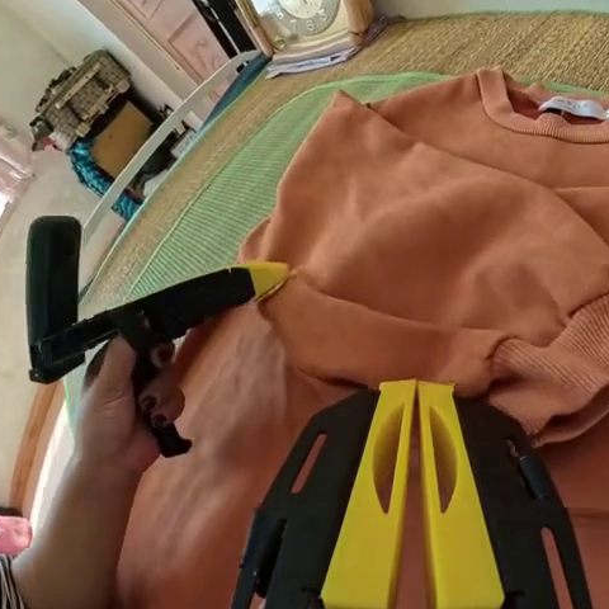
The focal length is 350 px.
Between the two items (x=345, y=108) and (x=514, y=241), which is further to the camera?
(x=345, y=108)

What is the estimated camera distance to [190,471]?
0.312 metres

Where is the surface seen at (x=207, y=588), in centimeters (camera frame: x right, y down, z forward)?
(-9.7, 21.8, 23.0)

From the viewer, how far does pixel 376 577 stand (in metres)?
0.052

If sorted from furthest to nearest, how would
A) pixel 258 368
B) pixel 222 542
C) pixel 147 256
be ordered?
pixel 147 256 → pixel 258 368 → pixel 222 542

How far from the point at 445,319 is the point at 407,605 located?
7.04 inches

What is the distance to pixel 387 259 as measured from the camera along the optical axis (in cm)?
24.8

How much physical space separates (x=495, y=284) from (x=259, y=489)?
22.7 centimetres

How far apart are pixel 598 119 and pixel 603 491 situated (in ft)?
1.088

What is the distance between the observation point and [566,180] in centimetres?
22.9

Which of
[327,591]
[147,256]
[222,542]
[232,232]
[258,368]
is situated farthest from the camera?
[147,256]

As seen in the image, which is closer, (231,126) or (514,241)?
(514,241)

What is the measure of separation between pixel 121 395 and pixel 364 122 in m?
0.347

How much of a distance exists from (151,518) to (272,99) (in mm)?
783

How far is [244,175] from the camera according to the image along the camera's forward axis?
0.584 meters

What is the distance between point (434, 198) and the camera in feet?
0.813

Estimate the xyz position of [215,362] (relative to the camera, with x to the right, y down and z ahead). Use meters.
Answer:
(-0.094, 0.056, 0.368)

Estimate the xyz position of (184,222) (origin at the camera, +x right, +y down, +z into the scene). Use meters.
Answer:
(-0.216, -0.149, 0.640)

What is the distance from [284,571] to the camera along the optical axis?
5.7cm

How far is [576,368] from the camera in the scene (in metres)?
0.129

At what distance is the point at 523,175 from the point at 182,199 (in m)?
0.633

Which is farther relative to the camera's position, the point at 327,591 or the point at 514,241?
the point at 514,241

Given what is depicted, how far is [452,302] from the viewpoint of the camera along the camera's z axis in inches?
8.65
